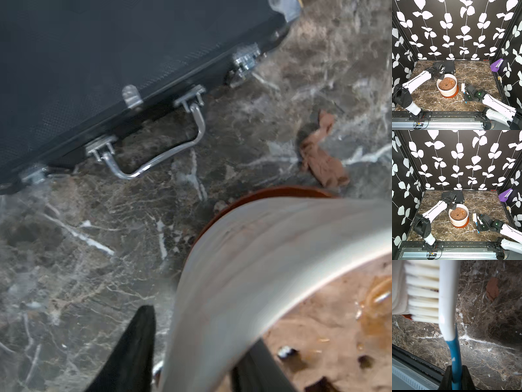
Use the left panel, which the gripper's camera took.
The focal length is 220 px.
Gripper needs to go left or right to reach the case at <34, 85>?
left
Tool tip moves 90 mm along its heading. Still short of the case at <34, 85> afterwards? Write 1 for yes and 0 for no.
1
